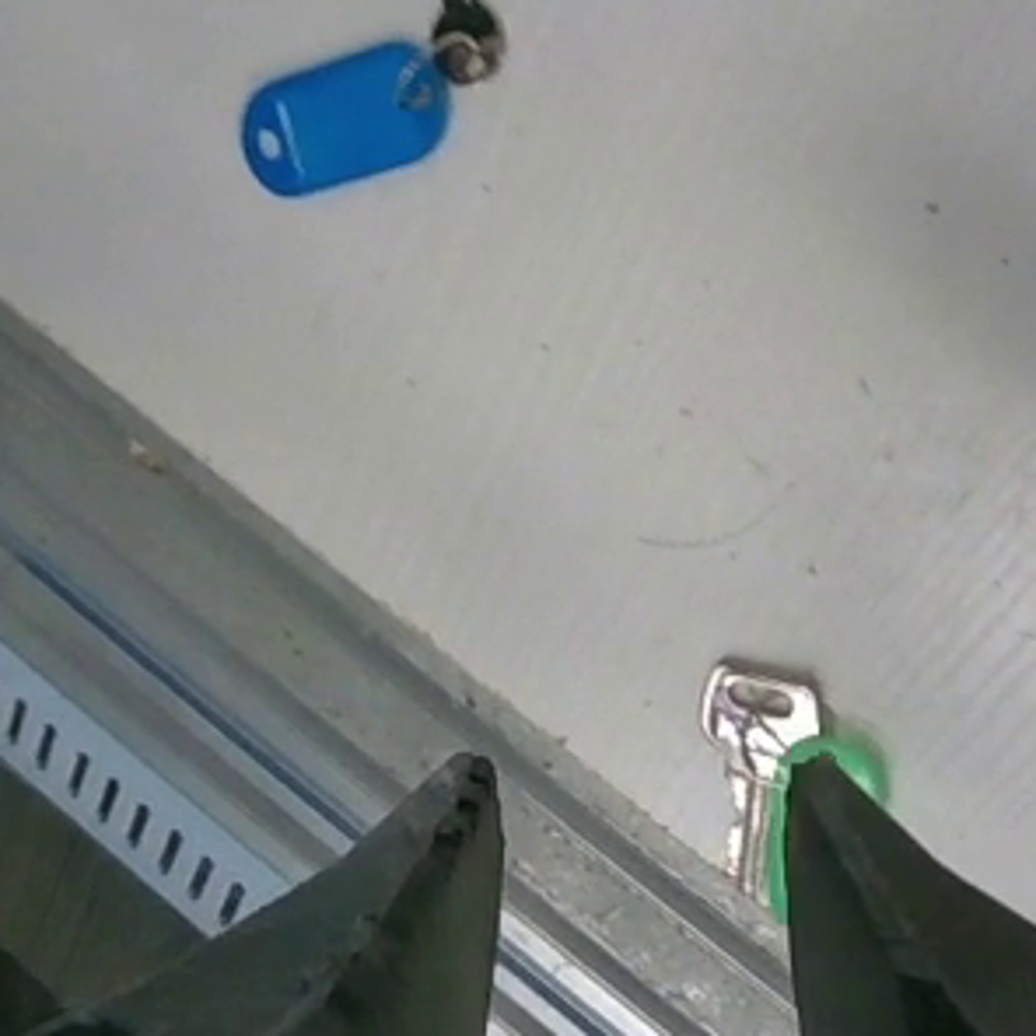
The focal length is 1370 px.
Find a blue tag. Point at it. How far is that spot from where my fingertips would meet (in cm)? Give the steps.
Where the fingertips would meet: at (642, 787), depth ≈ 14.9 cm
Blue tag: at (358, 117), depth ≈ 25.7 cm
Ahead = object depth - fingertip depth = 25.7 - 14.9 = 10.8 cm
Right of the fingertips ≈ -5.5 cm
Down from the fingertips ≈ -11.4 cm
Straight-line distance = √(ahead² + right² + down²) = √(10.8² + (-5.5)² + (-11.4)²) = 16.6 cm
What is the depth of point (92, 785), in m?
0.365
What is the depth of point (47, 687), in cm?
35.8
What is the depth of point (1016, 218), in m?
0.220
